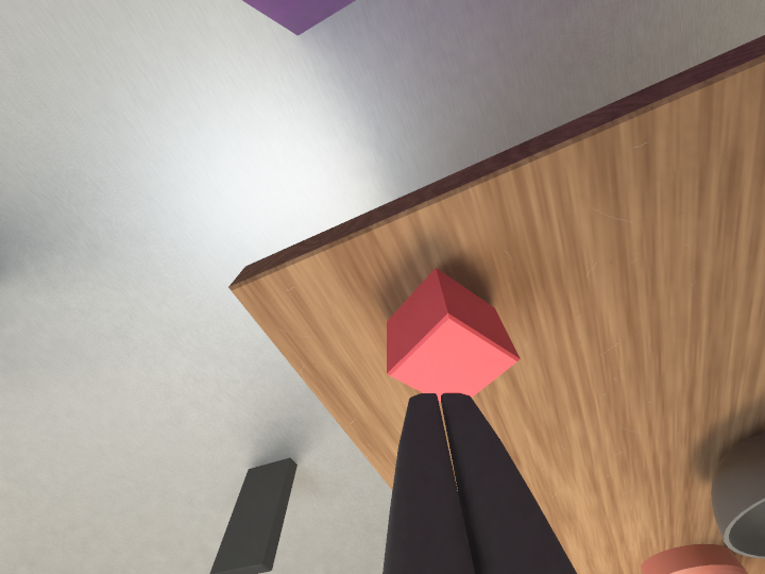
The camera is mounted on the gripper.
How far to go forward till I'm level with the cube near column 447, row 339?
Approximately 4.9 cm.
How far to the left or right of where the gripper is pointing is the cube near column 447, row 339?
That's 1.4 cm to the right.
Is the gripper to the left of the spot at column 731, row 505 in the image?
yes
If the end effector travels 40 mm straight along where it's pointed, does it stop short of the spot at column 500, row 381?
yes
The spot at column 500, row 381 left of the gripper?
no
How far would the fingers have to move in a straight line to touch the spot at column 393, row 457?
20.3 cm, roughly.
